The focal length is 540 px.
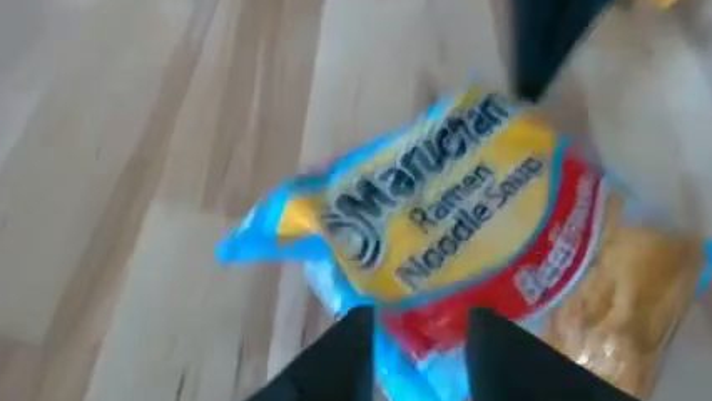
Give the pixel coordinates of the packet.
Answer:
[458,226]

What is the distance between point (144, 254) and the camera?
0.525 feet

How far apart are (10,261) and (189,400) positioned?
63 mm

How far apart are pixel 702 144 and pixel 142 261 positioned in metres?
0.260

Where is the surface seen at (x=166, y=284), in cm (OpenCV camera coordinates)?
(-5.4, 2.4, 15.6)

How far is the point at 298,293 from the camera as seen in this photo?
0.165m

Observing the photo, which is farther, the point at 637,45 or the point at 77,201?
the point at 637,45

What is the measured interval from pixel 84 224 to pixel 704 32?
358mm

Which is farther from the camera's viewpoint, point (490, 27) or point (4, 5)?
point (490, 27)

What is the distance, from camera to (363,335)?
0.088 m

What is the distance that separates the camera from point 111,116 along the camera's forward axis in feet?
0.609

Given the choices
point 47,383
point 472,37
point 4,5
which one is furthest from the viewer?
point 472,37

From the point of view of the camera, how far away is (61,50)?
0.197 m

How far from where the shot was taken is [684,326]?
0.635 ft

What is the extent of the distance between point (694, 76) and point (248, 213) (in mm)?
265

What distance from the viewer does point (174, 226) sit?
16.8cm

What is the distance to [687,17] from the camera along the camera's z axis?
0.336 meters

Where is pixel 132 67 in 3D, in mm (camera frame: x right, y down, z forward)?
(-80, -47, 200)
